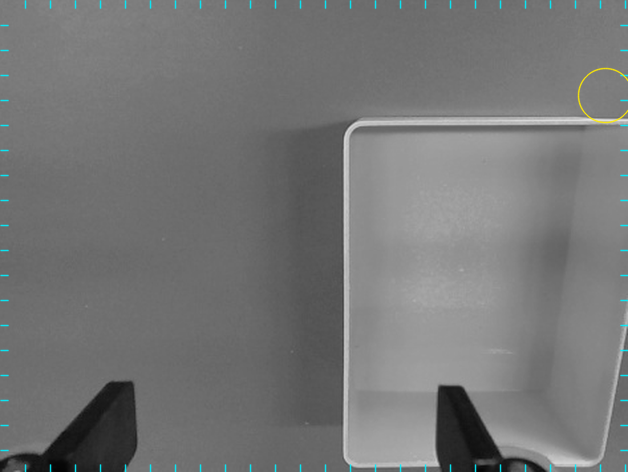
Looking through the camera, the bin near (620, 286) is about 433 mm away.
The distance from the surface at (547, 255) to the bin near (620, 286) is 93 mm.
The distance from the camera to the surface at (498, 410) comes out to 547 mm.
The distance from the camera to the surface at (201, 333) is 560 mm.
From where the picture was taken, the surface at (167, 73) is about 476 mm away.
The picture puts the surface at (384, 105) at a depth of 480 mm.
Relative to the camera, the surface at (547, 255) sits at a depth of 520 mm.
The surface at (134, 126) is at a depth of 493 mm.
